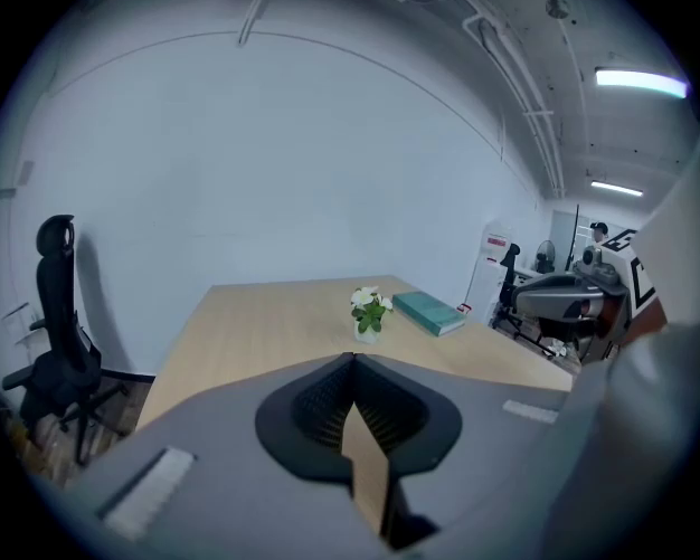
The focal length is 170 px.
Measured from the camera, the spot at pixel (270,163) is 60.9 cm away.
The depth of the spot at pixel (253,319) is 46.7 cm.
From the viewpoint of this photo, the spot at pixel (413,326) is 51.3 cm away.
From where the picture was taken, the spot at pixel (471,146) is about 105.0 cm away.
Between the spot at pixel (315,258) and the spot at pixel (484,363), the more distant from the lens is the spot at pixel (315,258).
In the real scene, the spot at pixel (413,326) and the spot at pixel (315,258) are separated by 56.7 cm, point to point.
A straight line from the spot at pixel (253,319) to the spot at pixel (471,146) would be 196.2 cm long.
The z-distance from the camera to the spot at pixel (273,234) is 72.4 cm.
